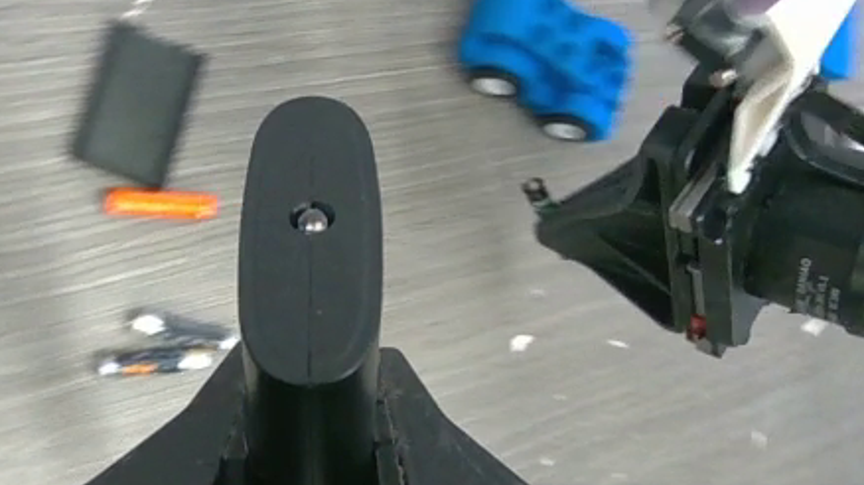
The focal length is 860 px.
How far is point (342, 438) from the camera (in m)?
0.084
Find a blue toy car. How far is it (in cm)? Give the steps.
Position in the image: (545, 54)
Edges: (519, 103), (575, 10)
Span in pixels = √((575 − 519)² + (103 − 10)²) = 109 px
True span ≈ 5.1 cm
Depth = focal length × true span ÷ span in pixels = 860 × 5.1 ÷ 109 = 40.2 cm
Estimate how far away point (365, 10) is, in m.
0.402
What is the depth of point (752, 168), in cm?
27.2
